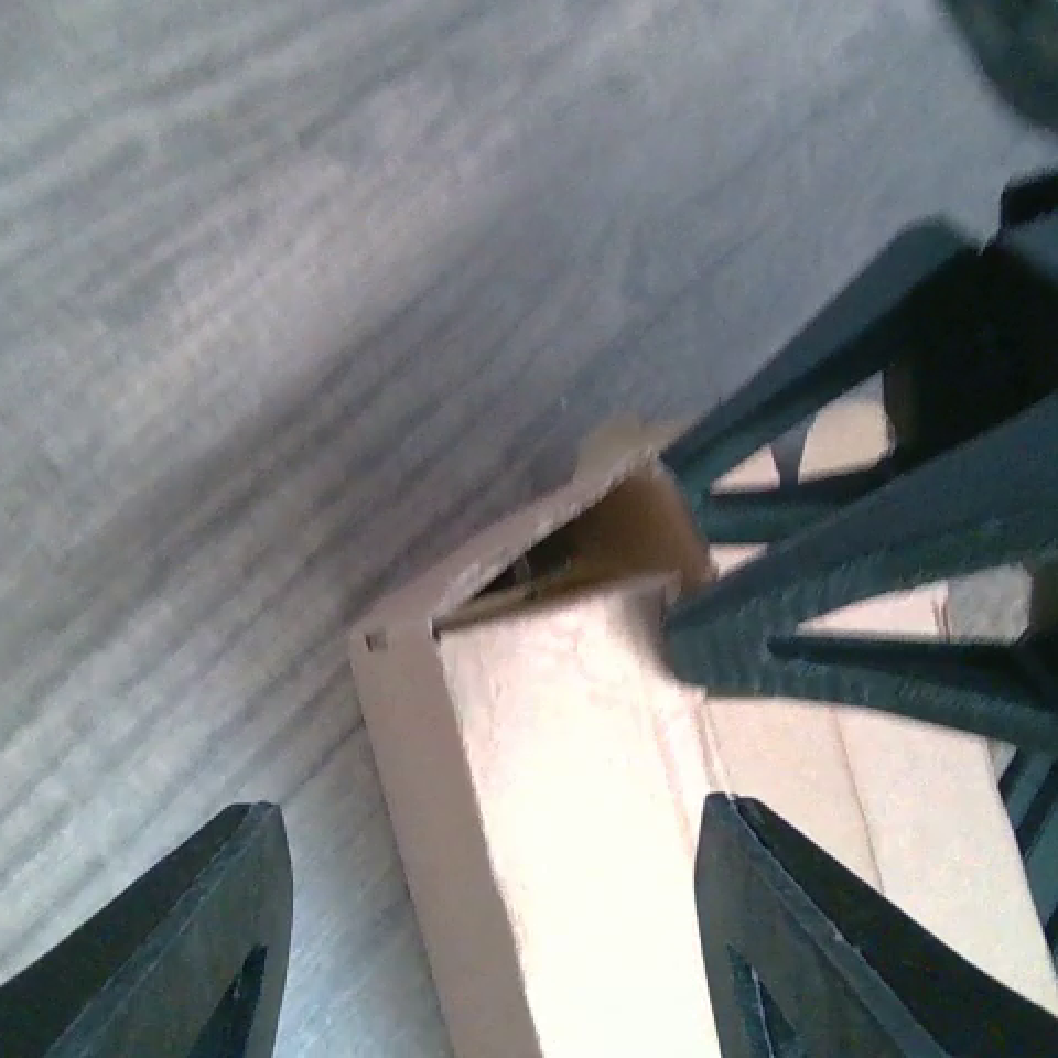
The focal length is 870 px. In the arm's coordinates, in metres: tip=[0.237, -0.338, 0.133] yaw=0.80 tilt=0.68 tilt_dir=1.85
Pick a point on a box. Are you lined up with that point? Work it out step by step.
Box: at (552, 765)
Spot straight below the gripper: (299, 749)
Offset right in the image ≈ 0.026 m
Offset up in the image ≈ 0.004 m
Image right, in the arm's axes = (cos(yaw), sin(yaw)) = (cos(0.80), sin(0.80)) = (0.697, 0.717)
Image up, in the arm's axes = (-sin(yaw), cos(yaw)) = (-0.717, 0.697)
Move = offset right · image right + offset up · image up = 0.026 · (0.697, 0.717) + 0.004 · (-0.717, 0.697) = (0.015, 0.021) m
Target = tip + move = (0.237, -0.338) + (0.015, 0.021) = (0.252, -0.317) m
Distance to move = √(0.015² + 0.021²) = 0.026 m
Lined up (within 0.02 m)? 0.026 ≥ 0.02, so no
